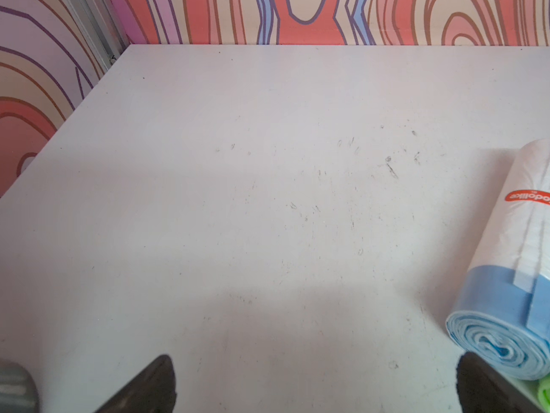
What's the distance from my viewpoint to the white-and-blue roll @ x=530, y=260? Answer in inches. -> 4.8
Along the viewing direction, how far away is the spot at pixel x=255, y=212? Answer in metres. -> 0.215
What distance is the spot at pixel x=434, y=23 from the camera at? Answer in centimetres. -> 35.6
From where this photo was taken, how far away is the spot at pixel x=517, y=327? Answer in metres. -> 0.106
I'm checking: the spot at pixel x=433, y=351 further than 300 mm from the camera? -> nope
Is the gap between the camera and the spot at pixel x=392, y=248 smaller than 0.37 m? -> yep
